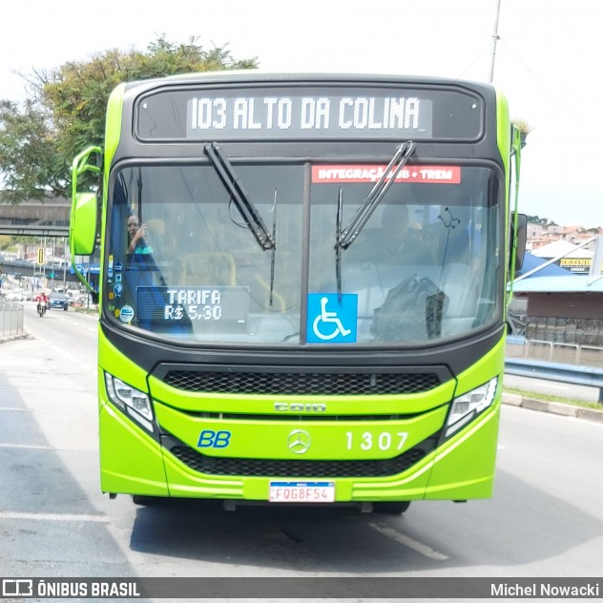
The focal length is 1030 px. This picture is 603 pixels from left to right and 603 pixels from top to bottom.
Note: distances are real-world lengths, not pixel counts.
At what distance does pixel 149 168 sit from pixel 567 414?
12064 millimetres

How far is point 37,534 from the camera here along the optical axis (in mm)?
6938

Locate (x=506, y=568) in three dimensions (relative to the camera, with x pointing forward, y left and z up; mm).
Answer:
(6410, -1274, -1660)

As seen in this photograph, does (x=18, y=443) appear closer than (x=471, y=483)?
No

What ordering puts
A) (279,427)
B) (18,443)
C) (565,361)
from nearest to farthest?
(279,427) < (18,443) < (565,361)

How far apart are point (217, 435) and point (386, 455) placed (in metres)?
1.02

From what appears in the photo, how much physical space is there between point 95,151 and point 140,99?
582 mm

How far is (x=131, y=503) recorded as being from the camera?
26.9ft

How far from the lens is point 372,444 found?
616cm

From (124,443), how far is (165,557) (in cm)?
76

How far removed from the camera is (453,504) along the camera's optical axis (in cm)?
848

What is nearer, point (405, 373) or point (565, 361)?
point (405, 373)

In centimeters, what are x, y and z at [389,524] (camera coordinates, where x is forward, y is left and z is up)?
(767, -66, -166)

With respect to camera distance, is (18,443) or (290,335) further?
(18,443)

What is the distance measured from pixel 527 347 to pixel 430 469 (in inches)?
757

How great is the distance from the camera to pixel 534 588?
5.96 metres

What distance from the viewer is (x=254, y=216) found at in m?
6.36

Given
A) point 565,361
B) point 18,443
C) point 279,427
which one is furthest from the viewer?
point 565,361

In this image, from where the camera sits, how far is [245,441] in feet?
20.1

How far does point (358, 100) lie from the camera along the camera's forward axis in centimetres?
663

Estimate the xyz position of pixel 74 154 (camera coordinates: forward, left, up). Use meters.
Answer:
(45.50, 10.01, 6.51)

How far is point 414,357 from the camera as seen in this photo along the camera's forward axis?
245 inches

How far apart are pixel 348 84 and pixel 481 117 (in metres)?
0.88
